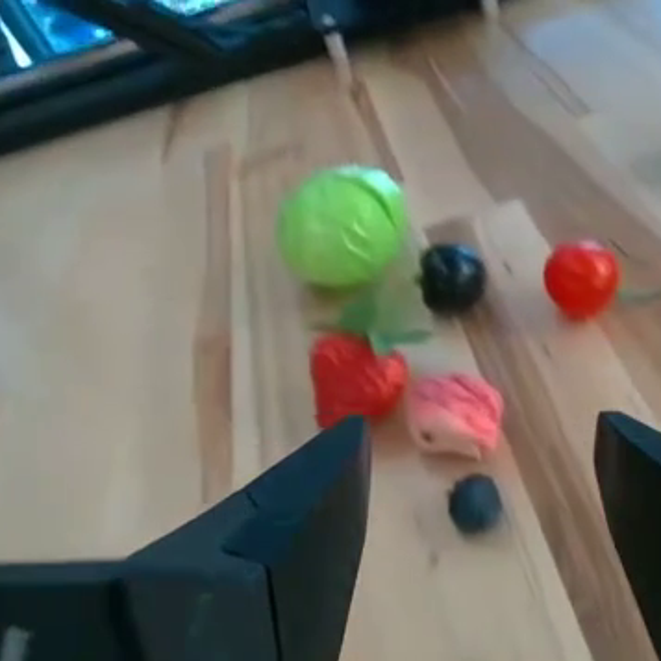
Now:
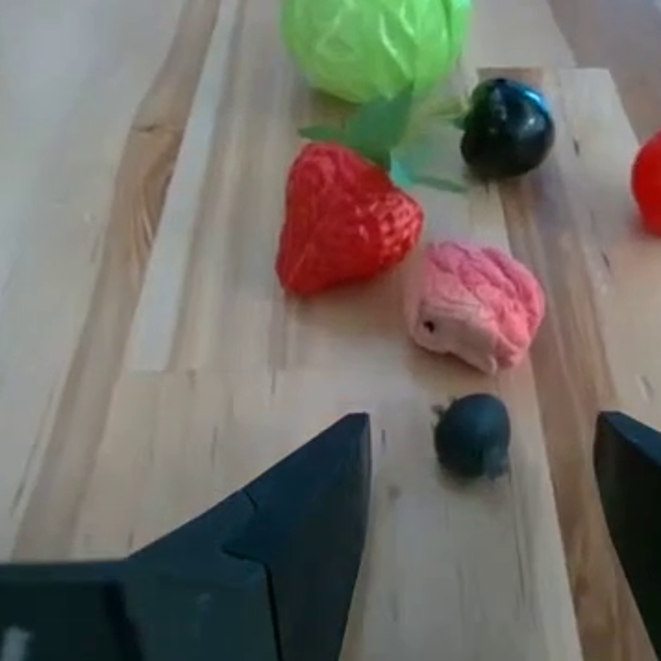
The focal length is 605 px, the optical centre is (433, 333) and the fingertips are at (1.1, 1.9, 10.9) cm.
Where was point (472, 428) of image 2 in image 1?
[472, 499]
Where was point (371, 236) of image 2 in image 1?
[373, 390]
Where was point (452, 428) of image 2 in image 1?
[459, 502]
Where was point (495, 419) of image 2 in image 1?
[486, 489]
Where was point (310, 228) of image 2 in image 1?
[332, 395]
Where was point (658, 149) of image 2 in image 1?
[558, 263]
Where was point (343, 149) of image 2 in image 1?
[339, 337]
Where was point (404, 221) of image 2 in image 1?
[393, 373]
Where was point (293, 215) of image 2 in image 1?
[319, 389]
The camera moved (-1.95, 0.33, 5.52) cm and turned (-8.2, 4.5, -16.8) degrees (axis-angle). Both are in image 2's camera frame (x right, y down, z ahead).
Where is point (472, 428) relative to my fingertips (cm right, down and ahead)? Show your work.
In image 1: (472, 499)
Lens distortion: small
With the camera's turn undone = (472, 499) rotated by (8.2, -4.5, 16.8) degrees = (389, 407)
Shift in x = 389 - 472 = -83 px
Pixels from centre = 389 - 433 = -44 px
Depth = (focal length * move right - pixels from centre * move ahead) / shift = (605 * (-1.95) - (-44) * 5.52) / (-83) = (-1179.75 - (-242.88)) / (-83) = -936.87 / (-83) = 11.3 cm
Right of the camera = (x - centre x) * depth / focal length = (472 - 433) * 11.3 / 605 = 0.7 cm
Down from the camera = (y - centre y) * depth / focal length = (428 - 333) * 11.3 / 605 = 1.8 cm
From the fingertips = (right, down, depth) - fingertips = (0.7, 1.8, 11.3) - (1.1, 1.9, 10.9) = (-0.4, -0.1, 0.4) cm
Between the fingers? yes
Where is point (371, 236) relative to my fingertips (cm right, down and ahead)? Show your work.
In image 1: (373, 390)
Lens distortion: small
With the camera's turn undone = (373, 390) rotated by (8.2, -4.5, 16.8) degrees = (324, 278)
Shift in x = 324 - 371 = -47 px
Pixels from centre = 324 - 433 = -109 px
Depth = (focal length * move right - pixels from centre * move ahead) / shift = (605 * (-1.95) - (-109) * 5.52) / (-47) = (-1179.75 - (-601.68)) / (-47) = -578.07 / (-47) = 12.3 cm
Right of the camera = (x - centre x) * depth / focal length = (371 - 433) * 12.3 / 605 = -1.3 cm
Down from the camera = (y - centre y) * depth / focal length = (236 - 333) * 12.3 / 605 = -2.0 cm
From the fingertips = (right, down, depth) - fingertips = (-1.3, -2.0, 12.3) - (1.1, 1.9, 10.9) = (-2.4, -3.9, 1.4) cm
Between the fingers? no
